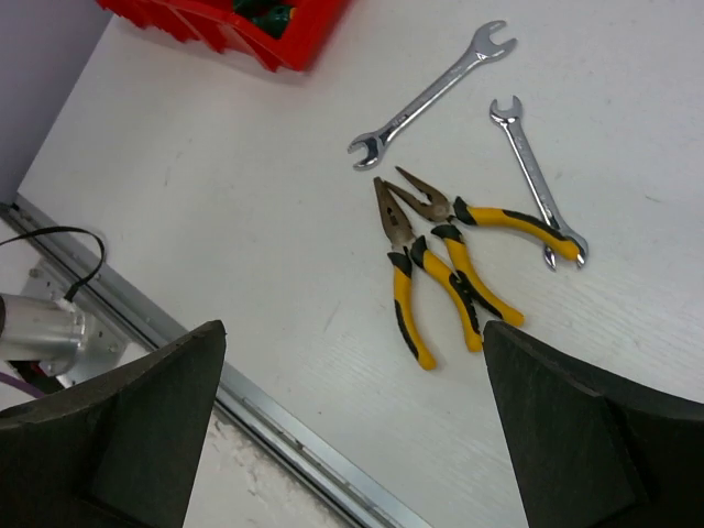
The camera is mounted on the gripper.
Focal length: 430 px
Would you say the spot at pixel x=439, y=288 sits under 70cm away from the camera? yes
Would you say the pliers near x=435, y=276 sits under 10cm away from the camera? no
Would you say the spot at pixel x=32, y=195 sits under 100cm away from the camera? yes
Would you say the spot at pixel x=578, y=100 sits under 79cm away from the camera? yes
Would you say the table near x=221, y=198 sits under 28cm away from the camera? no
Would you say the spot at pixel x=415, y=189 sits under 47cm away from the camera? yes
